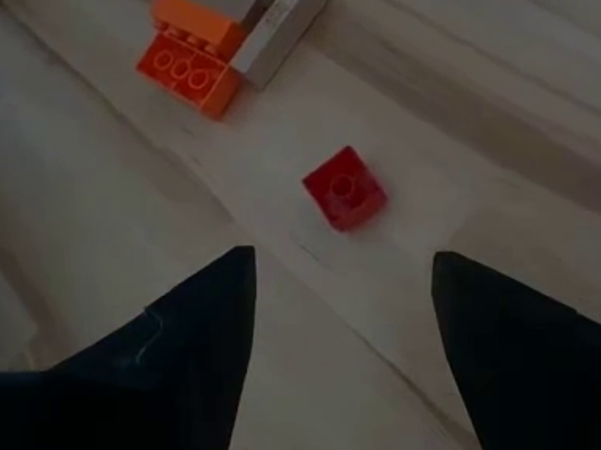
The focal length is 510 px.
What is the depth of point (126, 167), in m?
0.34
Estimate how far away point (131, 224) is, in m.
0.33
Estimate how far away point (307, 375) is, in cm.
26.5
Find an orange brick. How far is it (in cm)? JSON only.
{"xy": [180, 13], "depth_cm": 32.3}
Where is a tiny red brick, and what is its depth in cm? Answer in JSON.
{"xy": [340, 184], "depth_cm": 26.6}
